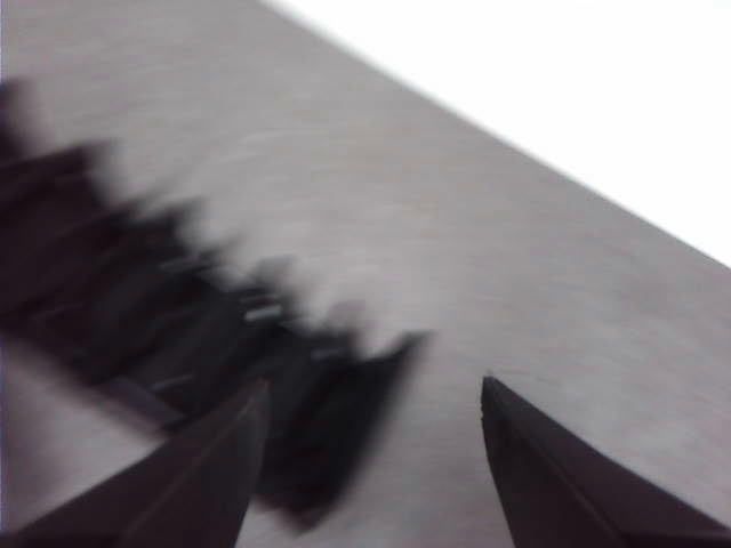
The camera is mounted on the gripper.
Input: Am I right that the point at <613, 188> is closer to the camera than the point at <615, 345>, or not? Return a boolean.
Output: false
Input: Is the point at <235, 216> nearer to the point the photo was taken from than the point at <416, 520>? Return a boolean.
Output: false
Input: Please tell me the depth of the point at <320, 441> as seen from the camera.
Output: That's 33.6 cm.
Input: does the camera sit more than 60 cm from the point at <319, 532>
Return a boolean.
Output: false
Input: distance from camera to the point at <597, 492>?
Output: 7.5 cm from the camera.
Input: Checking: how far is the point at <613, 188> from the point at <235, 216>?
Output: Somewhere around 44.7 cm.
